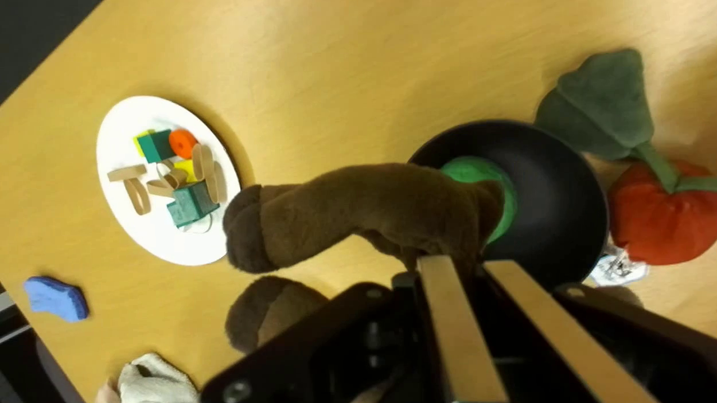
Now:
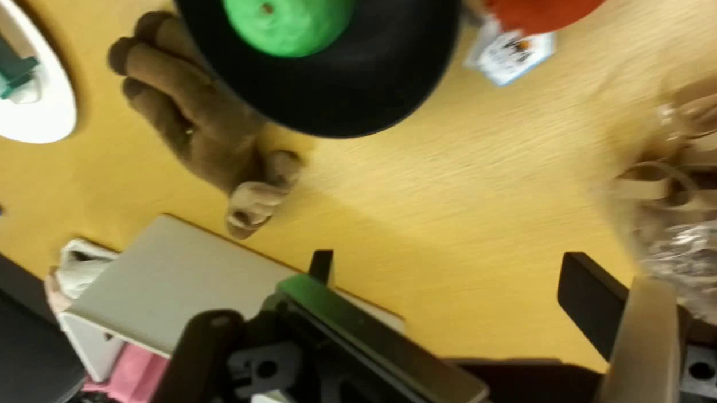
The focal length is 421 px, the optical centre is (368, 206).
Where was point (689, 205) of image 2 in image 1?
out of view
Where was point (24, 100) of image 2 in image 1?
[192, 230]
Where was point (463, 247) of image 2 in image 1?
out of view
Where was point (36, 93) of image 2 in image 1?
[207, 226]
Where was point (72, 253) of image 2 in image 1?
[136, 367]
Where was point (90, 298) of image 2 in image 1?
out of view
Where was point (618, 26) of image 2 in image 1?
[695, 265]
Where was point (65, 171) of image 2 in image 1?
[182, 290]
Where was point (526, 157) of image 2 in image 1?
hidden
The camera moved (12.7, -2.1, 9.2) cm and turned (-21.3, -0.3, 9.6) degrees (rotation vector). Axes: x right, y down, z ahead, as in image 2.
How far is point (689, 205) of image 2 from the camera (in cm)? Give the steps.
Match in image 1: out of view, so can't triangulate
Depth ~ 26.9 cm
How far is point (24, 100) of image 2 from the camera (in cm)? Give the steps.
Match in image 1: (192, 230)
Lens distortion: small
With the camera's turn undone = (192, 230) rotated by (21.3, 0.3, -9.6) degrees = (182, 101)
Shift in x = 182 - 24 = 158 px
Pixels from centre = 182 - 368 = -186 px
Depth = (focal length * move right - pixels from centre * move ahead) / shift = (421 * 12.7 - (-186) * 9.2) / 158 = (5346.7 - (-1711.2)) / 158 = 7057.9 / 158 = 44.7 cm
